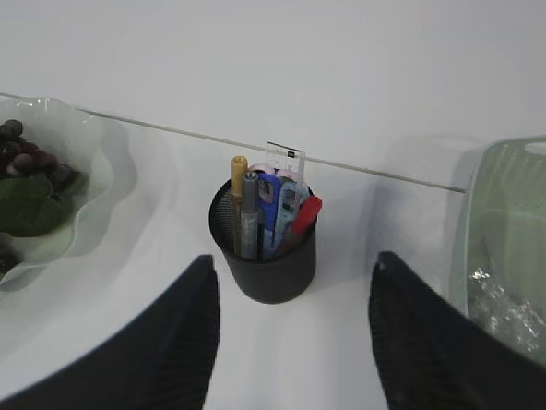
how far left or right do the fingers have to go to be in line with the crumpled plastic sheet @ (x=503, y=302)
right by 6.5 inches
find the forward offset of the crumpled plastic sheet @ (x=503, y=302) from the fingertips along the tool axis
approximately 6.9 inches
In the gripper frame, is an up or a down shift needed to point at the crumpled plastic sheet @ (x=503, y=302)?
down
